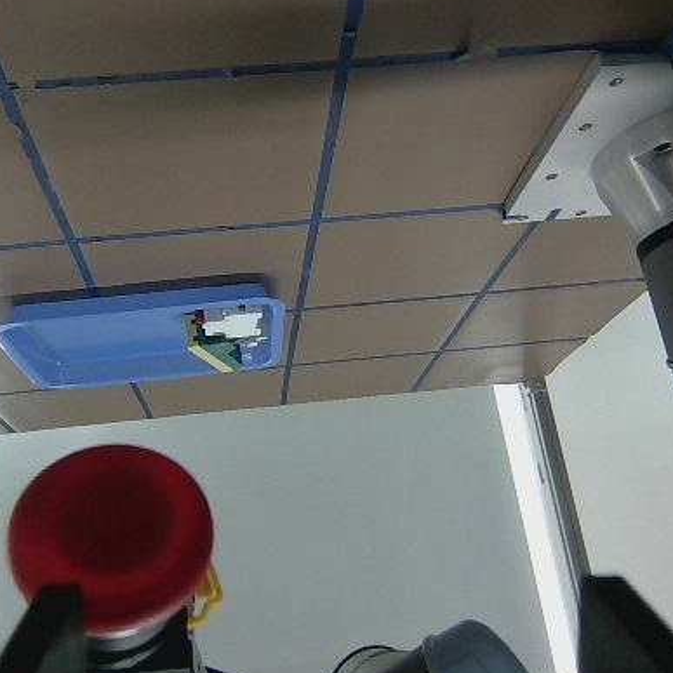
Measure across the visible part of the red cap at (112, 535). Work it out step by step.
Actual span ≈ 4.1 cm
Edge pixels: (26, 489), (199, 583)
Span in the image = √((199 − 26)² + (583 − 489)²) = 197 px
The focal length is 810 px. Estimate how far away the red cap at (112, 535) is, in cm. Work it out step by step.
Distance = focal length × actual span ÷ span in the image = 810 × 4.1 ÷ 197 = 16.9 cm
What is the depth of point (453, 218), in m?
0.837
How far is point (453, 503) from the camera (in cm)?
257.5
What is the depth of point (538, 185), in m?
0.764
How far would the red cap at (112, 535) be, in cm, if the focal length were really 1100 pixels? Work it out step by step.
Distance = focal length × actual span ÷ span in the image = 1100 × 4.1 ÷ 197 = 22.9 cm
